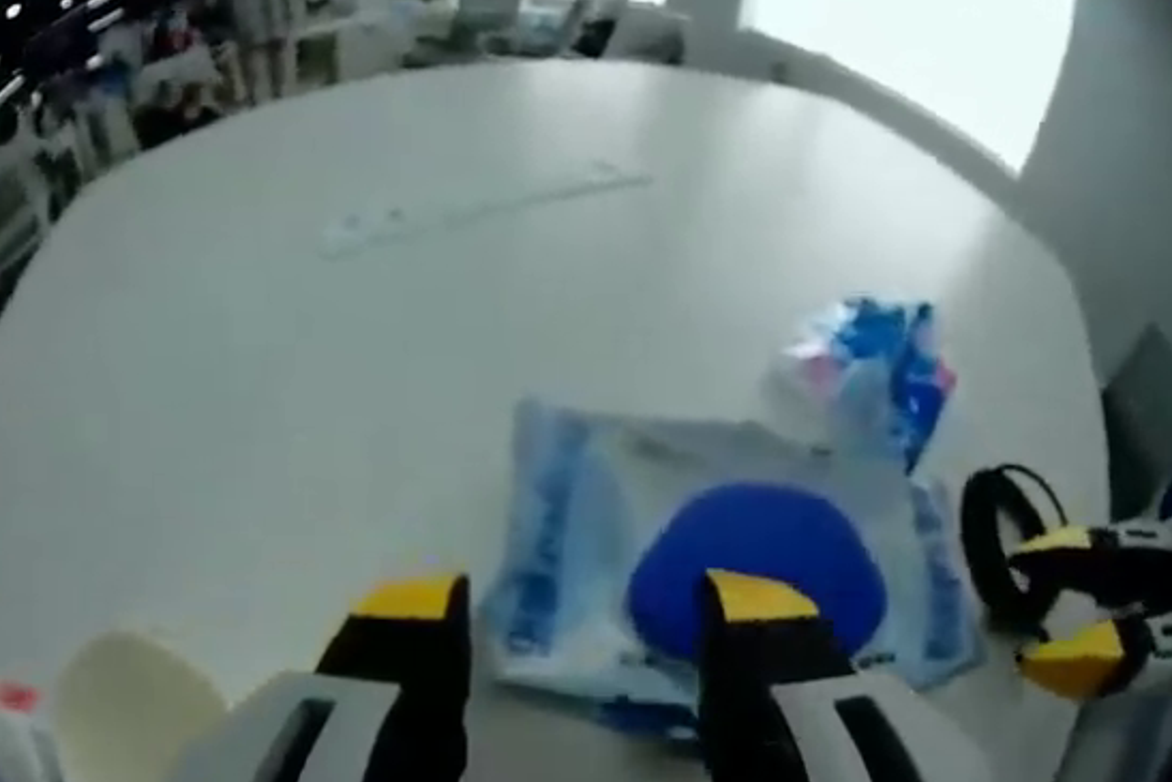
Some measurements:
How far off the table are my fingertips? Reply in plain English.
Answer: I'd estimate 3.3 cm.
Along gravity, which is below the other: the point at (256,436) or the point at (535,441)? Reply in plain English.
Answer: It's the point at (256,436).
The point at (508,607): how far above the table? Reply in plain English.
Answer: It's 2.1 cm up.
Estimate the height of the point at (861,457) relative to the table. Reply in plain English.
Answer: Its height is 1.5 cm.
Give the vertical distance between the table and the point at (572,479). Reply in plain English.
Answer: It's 1.7 cm up.
